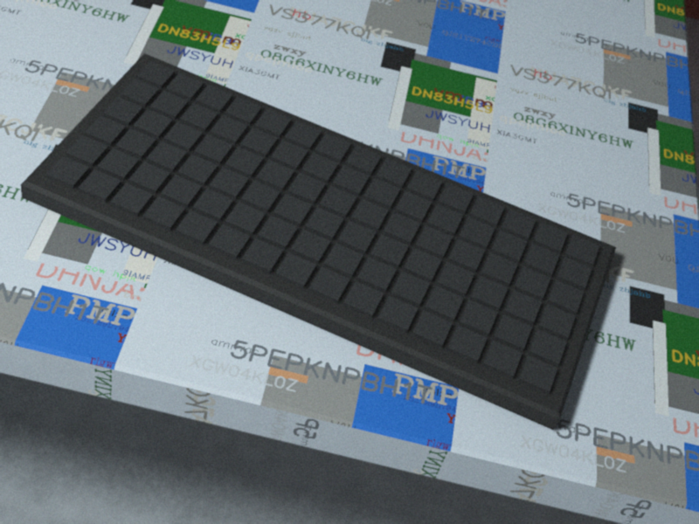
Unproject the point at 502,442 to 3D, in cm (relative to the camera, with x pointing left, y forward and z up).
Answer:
(-7.5, 53.1, -8.8)

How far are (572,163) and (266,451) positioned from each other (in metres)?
0.960

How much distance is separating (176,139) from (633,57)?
1.122ft

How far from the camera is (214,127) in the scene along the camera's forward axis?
617mm

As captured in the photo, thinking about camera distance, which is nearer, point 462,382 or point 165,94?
point 462,382

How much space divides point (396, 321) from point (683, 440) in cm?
15.8

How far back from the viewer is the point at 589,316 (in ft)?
1.890

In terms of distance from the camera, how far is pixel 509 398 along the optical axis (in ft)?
1.756

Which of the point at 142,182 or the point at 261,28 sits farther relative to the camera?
the point at 261,28

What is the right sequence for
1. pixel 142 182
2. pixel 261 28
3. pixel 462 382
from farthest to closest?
pixel 261 28
pixel 142 182
pixel 462 382

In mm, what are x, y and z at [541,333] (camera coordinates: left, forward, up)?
(-98, 559, -36)

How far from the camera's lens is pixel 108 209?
1.860ft

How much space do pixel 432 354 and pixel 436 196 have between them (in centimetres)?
11.1

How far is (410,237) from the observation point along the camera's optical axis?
1.925 feet

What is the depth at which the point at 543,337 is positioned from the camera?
0.557 metres

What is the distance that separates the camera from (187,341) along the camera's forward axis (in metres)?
0.538

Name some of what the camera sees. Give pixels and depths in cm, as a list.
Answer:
- keyboard (334, 234): 57.9 cm

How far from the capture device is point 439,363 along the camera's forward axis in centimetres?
54.0
